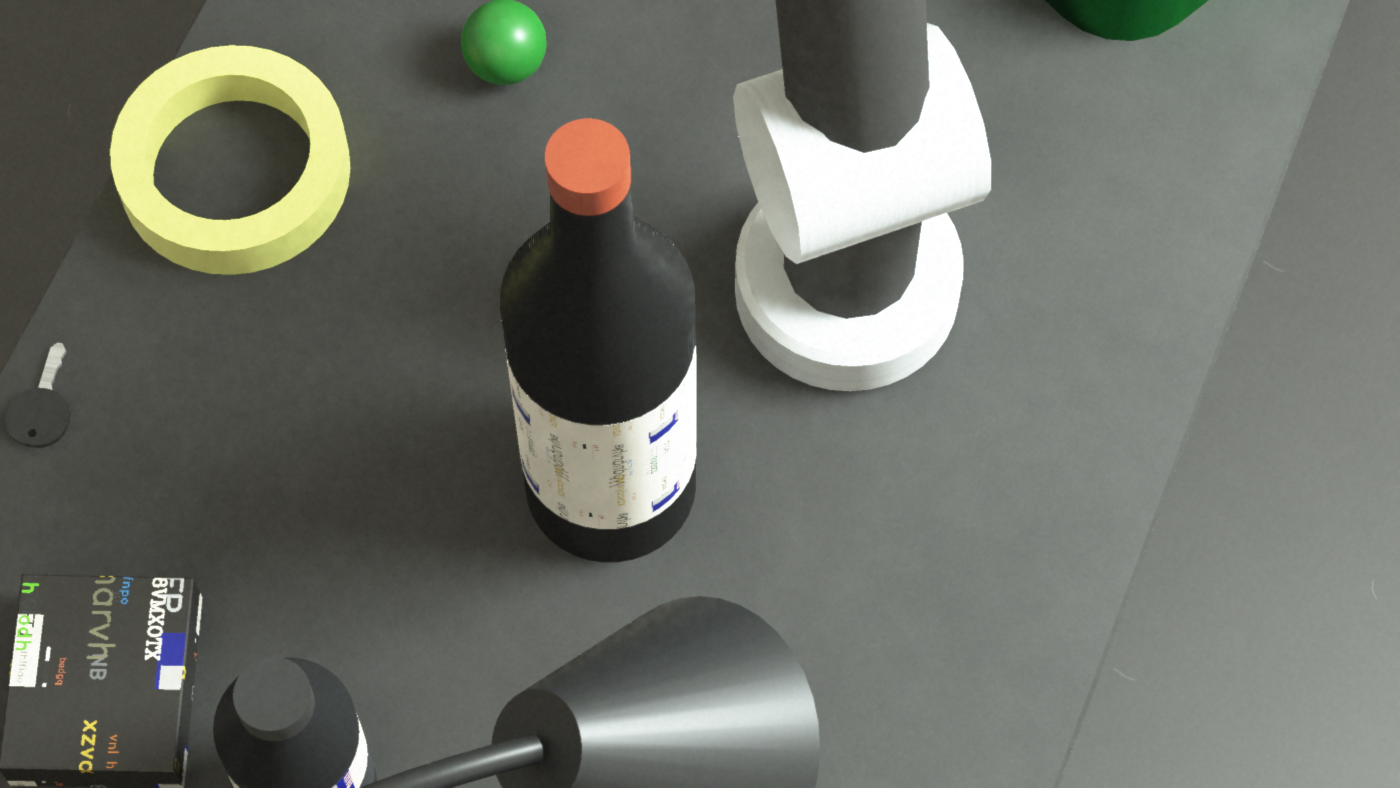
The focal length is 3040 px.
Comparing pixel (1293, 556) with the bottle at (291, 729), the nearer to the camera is the bottle at (291, 729).
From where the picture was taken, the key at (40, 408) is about 136 cm away.
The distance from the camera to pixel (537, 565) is 133 cm.
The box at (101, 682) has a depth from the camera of 128 cm.
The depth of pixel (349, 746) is 120 cm.
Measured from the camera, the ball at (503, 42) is 140 cm away.
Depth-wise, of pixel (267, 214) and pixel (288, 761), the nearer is pixel (288, 761).
